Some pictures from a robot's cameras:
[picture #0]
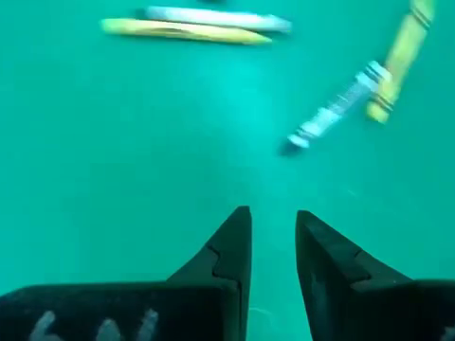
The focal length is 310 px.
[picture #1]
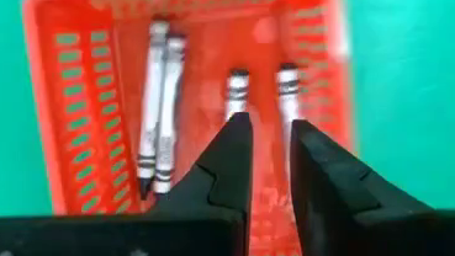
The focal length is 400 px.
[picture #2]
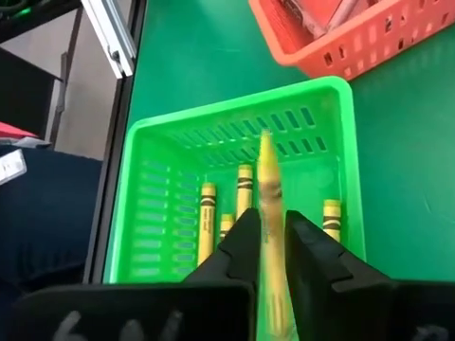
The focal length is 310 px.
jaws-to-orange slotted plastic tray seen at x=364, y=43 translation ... right by 1.7 inches, then up by 2.4 inches, then forward by 2.1 inches
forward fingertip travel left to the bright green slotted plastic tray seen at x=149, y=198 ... 2.0 inches
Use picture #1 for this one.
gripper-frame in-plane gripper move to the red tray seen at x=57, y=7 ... left by 3.1 inches, then up by 1.0 inches
